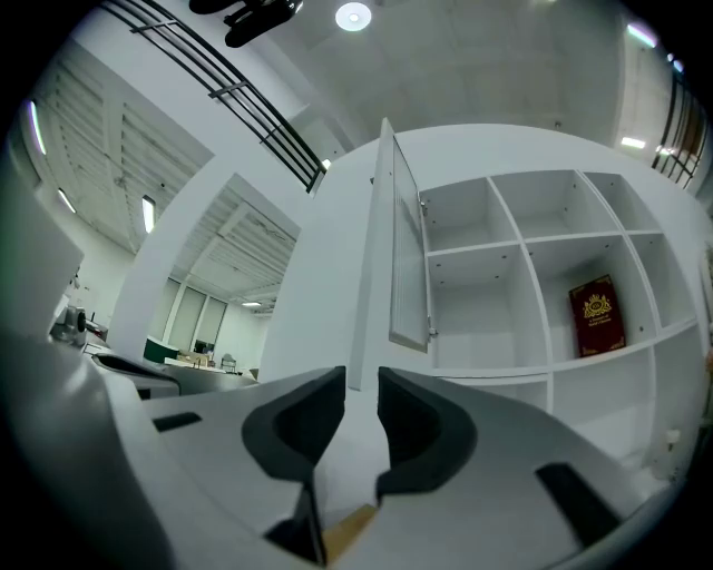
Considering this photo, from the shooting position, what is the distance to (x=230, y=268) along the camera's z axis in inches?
124.28

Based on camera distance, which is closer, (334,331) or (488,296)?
(488,296)

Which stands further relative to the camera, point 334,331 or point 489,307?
point 334,331

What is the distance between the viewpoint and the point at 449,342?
0.55 metres

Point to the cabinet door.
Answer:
[408, 251]

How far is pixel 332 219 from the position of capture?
138.1 centimetres

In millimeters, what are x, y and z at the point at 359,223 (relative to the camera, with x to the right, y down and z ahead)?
(3, -435, 1168)

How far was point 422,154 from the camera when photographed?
1195 millimetres

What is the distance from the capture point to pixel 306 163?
6.686 ft

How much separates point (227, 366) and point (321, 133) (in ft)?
25.01

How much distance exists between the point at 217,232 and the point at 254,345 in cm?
544.7

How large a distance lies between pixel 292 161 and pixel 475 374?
2574 mm

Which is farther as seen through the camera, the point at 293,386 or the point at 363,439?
the point at 363,439

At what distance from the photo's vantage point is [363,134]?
11.279ft

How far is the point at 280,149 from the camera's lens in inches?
66.64

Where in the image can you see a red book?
(597,316)

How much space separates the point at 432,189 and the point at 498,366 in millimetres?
694

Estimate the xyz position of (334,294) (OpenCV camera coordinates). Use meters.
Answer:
(-0.142, 0.063, 0.980)

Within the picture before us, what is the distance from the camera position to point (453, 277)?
55.2 cm
